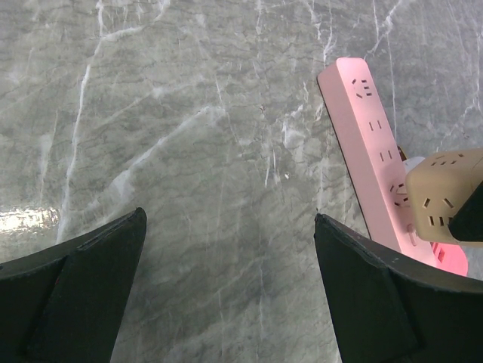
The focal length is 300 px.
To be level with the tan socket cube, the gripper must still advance 0.05 m.
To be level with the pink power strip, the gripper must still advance 0.14 m.
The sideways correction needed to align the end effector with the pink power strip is 0.09 m to the right.
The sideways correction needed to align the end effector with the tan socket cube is 0.14 m to the right.
